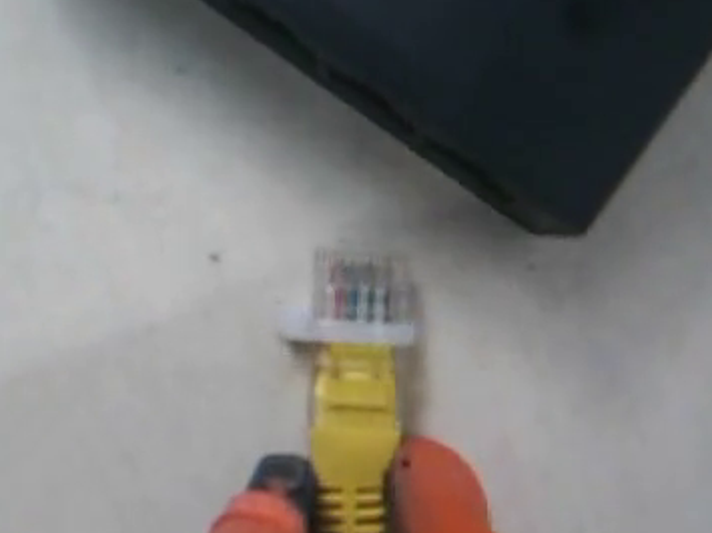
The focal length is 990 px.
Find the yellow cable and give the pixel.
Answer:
[353,411]

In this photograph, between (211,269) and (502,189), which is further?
(211,269)

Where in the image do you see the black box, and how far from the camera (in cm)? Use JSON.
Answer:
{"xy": [526, 9], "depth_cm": 10.3}

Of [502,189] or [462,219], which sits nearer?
[502,189]

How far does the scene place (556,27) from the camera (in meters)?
0.103

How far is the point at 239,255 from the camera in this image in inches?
5.01

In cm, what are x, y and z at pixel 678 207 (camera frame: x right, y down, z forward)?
(4.2, -0.8, 12.9)

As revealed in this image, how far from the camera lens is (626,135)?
0.104m

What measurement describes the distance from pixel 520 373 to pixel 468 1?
0.050 meters

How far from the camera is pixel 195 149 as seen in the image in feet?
0.415

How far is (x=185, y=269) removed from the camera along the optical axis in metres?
0.127

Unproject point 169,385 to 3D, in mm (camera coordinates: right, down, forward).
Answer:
(-24, 15, 128)

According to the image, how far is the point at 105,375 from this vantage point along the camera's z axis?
0.127 metres

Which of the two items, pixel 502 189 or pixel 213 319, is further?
pixel 213 319

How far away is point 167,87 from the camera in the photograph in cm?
12.6

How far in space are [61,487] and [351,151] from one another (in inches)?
2.25

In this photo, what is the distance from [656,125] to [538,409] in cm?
4.2

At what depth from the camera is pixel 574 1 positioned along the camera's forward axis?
10.3 centimetres

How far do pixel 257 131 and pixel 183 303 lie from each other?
2.4 cm
